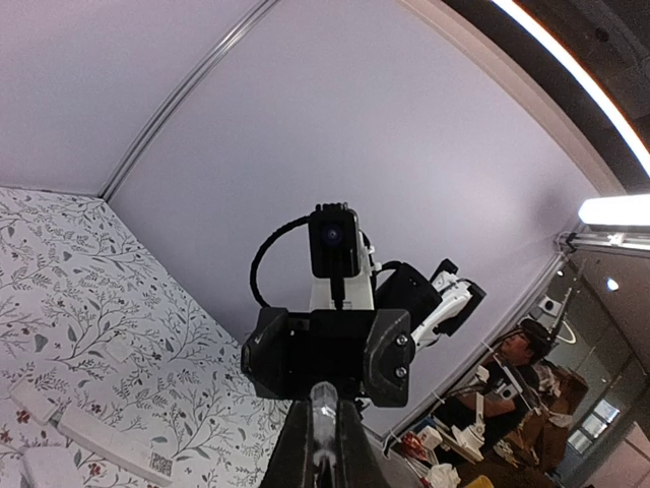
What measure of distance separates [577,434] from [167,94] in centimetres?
547.6

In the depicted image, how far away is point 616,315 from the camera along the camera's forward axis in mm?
3213

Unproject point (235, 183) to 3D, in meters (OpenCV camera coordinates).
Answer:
(-0.212, -0.137, 0.818)

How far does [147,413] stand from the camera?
15.57 inches

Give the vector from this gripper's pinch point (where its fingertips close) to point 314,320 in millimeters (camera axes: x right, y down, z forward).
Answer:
(-6, 6, 148)

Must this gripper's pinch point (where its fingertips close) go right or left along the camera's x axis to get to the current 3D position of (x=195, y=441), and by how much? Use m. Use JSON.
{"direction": "left", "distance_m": 0.181}

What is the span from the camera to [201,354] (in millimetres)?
620

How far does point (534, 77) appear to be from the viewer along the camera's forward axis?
2.111m

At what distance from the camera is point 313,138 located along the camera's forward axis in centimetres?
80.2

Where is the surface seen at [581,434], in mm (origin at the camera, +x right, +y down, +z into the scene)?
(3511, 2634, 3263)

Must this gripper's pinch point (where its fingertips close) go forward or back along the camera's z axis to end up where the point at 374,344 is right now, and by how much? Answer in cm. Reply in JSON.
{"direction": "forward", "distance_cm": 8.0}

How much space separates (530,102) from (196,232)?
90.52 inches

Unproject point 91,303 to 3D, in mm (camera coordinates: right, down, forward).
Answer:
(-379, 105, 479)

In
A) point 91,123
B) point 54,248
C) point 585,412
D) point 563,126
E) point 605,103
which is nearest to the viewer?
point 54,248

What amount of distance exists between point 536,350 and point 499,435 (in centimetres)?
78.5

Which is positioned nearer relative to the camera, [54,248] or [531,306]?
[54,248]

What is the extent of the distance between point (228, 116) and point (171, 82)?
0.587 ft

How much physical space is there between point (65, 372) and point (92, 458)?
0.395 feet

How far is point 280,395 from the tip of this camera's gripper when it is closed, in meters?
0.139

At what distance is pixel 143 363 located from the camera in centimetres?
47.2

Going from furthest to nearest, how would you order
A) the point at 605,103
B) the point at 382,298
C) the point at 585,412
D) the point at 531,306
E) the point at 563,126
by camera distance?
the point at 585,412 → the point at 563,126 → the point at 605,103 → the point at 531,306 → the point at 382,298

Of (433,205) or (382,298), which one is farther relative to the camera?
(433,205)

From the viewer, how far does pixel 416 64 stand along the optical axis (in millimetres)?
777

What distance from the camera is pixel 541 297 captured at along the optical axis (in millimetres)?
768

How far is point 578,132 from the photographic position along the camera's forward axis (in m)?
1.969

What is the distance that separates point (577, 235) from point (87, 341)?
102.6 centimetres

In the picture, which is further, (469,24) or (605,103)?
(469,24)
